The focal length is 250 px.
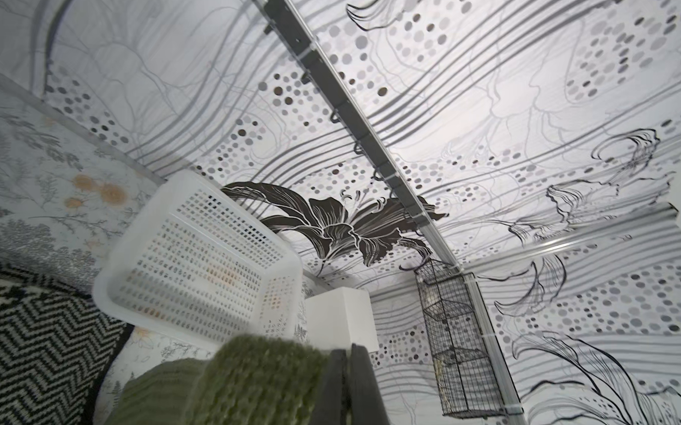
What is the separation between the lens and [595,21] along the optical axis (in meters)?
0.349

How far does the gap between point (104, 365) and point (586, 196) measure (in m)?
0.990

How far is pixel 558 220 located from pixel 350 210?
553 millimetres

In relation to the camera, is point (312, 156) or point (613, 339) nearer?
point (312, 156)

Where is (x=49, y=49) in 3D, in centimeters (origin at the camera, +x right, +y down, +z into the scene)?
(-42.9, -22.5, 38.5)

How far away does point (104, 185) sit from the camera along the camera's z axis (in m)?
0.470

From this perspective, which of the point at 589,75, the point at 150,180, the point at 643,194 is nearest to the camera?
the point at 589,75

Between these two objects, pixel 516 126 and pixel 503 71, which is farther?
pixel 516 126

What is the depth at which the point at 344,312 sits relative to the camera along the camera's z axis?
27.55 inches

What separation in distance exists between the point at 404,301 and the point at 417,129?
0.665 metres

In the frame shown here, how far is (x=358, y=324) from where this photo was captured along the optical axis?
0.741m

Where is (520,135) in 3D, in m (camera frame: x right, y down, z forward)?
(0.344, -0.138, 0.480)

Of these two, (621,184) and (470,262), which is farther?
(470,262)

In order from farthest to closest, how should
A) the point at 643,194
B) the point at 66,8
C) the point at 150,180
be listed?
the point at 643,194, the point at 150,180, the point at 66,8

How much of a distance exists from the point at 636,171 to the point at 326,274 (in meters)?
0.819

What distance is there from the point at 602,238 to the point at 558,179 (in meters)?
0.289

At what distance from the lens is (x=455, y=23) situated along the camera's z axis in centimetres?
35.7

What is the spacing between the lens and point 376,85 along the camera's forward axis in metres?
0.417

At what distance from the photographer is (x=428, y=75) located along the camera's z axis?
0.406m

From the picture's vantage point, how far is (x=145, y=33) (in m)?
0.371

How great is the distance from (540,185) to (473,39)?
37.6cm

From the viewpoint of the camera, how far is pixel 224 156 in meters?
0.526

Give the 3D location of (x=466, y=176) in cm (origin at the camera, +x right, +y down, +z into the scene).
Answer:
(27.8, -7.4, 55.6)
